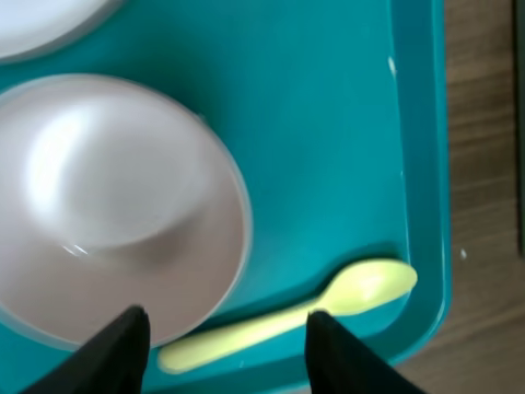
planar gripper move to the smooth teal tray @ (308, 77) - right 0.04 m, up 0.05 m
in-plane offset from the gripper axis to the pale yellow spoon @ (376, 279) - right 0.08 m, down 0.06 m
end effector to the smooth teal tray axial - 0.11 m
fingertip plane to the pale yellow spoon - 0.09 m
